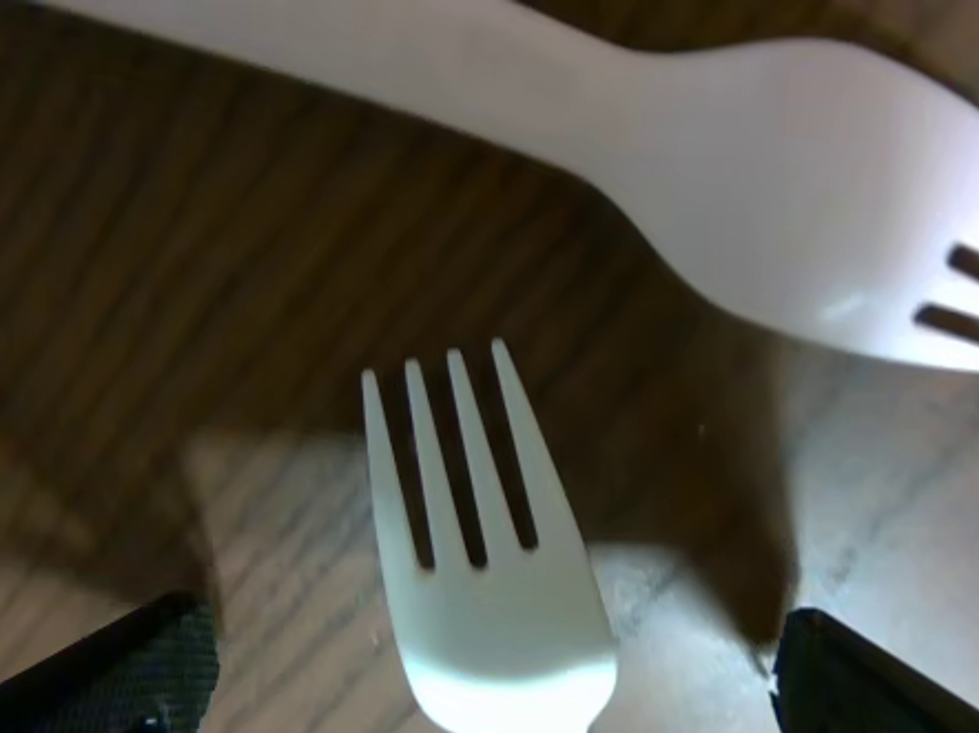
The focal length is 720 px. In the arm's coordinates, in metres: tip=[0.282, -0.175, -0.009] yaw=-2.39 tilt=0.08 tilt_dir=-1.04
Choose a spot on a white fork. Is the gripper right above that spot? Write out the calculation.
White fork: pixel (503, 638)
Spot straight below the gripper: (488, 659)
Error right in the image ≈ 0.002 m
Error up in the image ≈ 0.005 m
Image right, in the arm's axes = (cos(yaw), sin(yaw)) = (cos(-2.39), sin(-2.39)) = (-0.731, -0.683)
Image up, in the arm's axes = (-sin(yaw), cos(yaw)) = (0.683, -0.731)
Move = error right · image right + error up · image up = 0.002 · (-0.731, -0.683) + 0.005 · (0.683, -0.731) = (0.002, -0.005) m
Goal = tip + move = (0.282, -0.175) + (0.002, -0.005) = (0.284, -0.180) m
Length of the move = √(0.002² + (-0.005)²) = 0.005 m
Lined up (within 0.02 m)? 0.005 < 0.02, so yes
